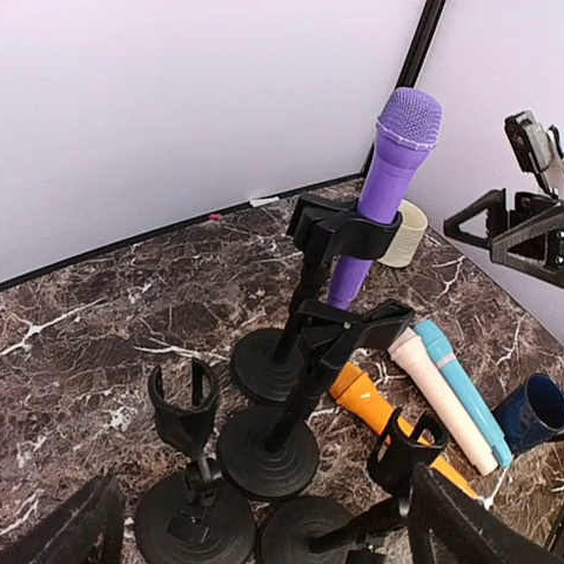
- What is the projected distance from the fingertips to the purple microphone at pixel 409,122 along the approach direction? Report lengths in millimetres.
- Roughly 213mm ahead of the tips.
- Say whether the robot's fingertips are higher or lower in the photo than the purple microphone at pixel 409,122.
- The robot's fingertips are lower in the photo.
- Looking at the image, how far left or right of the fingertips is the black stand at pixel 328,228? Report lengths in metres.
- Just about 0.05m right.
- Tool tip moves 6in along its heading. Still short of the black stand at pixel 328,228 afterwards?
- yes
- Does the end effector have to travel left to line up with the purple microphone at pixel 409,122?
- no
